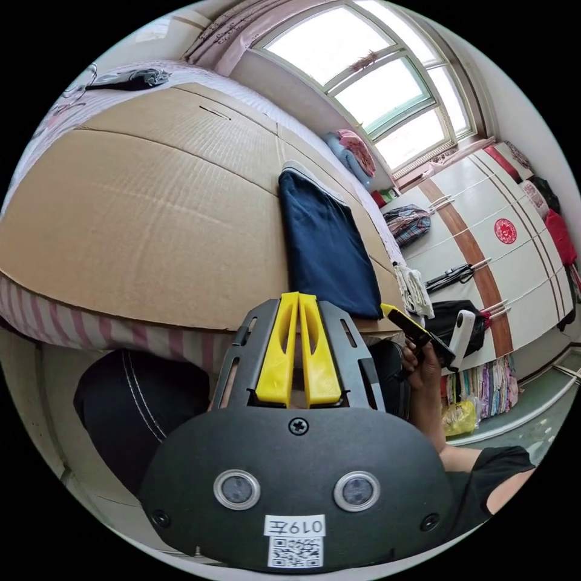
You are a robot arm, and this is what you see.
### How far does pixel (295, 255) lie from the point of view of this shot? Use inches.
10.2 inches

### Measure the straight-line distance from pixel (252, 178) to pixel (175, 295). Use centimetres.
27.8 centimetres

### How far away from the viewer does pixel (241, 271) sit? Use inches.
8.1 inches

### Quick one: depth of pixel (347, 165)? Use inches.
60.4 inches

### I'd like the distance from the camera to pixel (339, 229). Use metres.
0.414 metres

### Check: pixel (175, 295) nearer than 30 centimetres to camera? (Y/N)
Y

